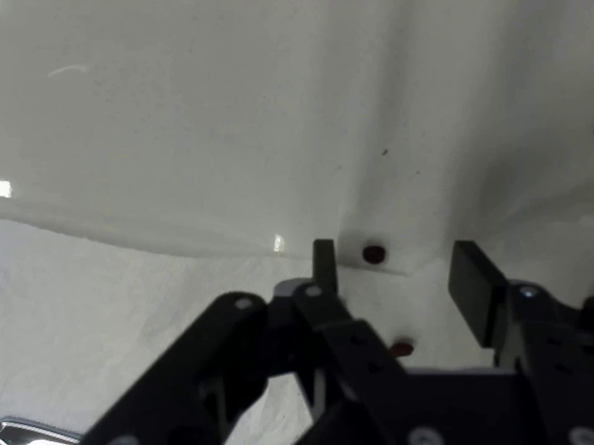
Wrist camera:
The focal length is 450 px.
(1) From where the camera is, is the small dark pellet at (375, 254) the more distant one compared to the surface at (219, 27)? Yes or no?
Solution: Yes
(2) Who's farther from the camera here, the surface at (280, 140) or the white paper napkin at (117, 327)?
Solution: The white paper napkin at (117, 327)
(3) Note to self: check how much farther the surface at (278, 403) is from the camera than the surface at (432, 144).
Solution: Around 3.8 cm
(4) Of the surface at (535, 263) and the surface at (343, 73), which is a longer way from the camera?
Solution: The surface at (535, 263)
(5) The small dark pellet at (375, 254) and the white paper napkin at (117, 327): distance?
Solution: Around 11.1 cm
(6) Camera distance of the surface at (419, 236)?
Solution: Around 18.0 cm
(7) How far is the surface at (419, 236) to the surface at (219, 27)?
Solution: Around 10.7 cm
